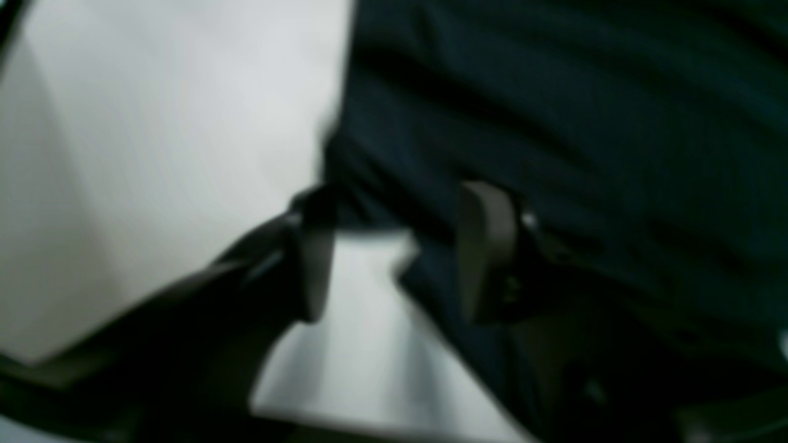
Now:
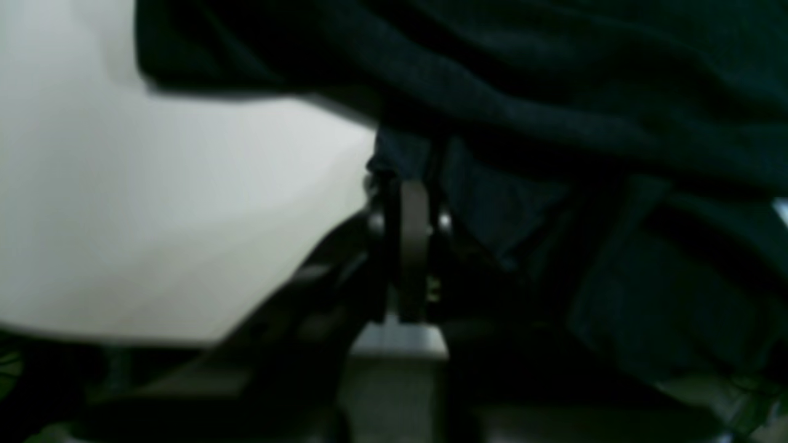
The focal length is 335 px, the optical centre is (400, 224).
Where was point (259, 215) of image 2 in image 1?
[367, 356]
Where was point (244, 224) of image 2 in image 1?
[356, 362]
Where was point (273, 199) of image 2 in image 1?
[377, 345]
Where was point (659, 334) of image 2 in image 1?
out of view
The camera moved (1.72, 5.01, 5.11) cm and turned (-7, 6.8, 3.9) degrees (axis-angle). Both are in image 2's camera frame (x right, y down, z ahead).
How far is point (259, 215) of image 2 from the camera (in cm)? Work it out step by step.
In image 1: (367, 356)
Lens distortion: small
Without the rotation = (367, 356) rotated by (7, -6.8, -3.9) degrees = (336, 316)
Disparity in y = 316 - 215 = 101 px
Pixels from centre = 316 - 224 = 92 px
Depth = (focal length * move down - pixels from centre * move ahead) / disparity = (335 * 5.01 - 92 * 5.11) / 101 = (1678.35 - 470.12) / 101 = 1208.23 / 101 = 12.0 cm
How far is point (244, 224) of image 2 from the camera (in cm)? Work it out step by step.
In image 1: (356, 362)
Lens distortion: small
Without the rotation = (356, 362) rotated by (7, -6.8, -3.9) degrees = (325, 322)
Disparity in y = 322 - 224 = 98 px
Pixels from centre = 322 - 224 = 98 px
Depth = (focal length * move down - pixels from centre * move ahead) / disparity = (335 * 5.01 - 98 * 5.11) / 98 = (1678.35 - 500.78) / 98 = 1177.57 / 98 = 12.0 cm
